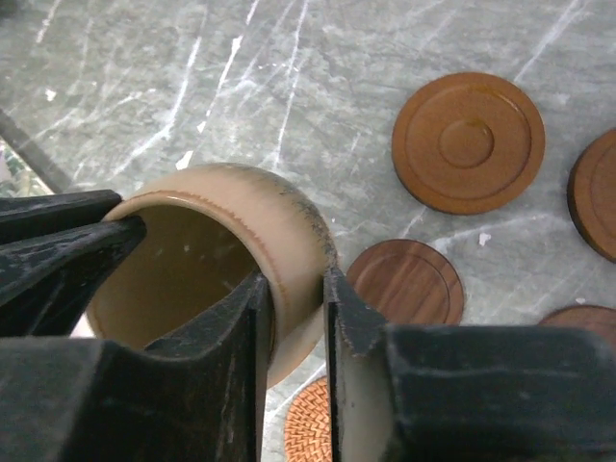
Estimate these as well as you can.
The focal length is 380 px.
If you measured from the camera, would the point at [287, 265] or the point at [473, 289] be closer? Answer: the point at [287, 265]
How far do you reckon the point at [287, 265] is from the point at [230, 25]? Answer: approx. 307 millimeters
Checking: how far is the point at [230, 25] from my camera right now? Answer: approx. 351 millimeters
Pick the nearer of the point at [346, 27] and the point at [426, 273]. Answer: the point at [426, 273]
What's the range from the camera to the point at [177, 56]? Answer: approx. 360 millimeters
From this vantage point, how far off is the point at [374, 44]? Answer: approx. 319 millimeters
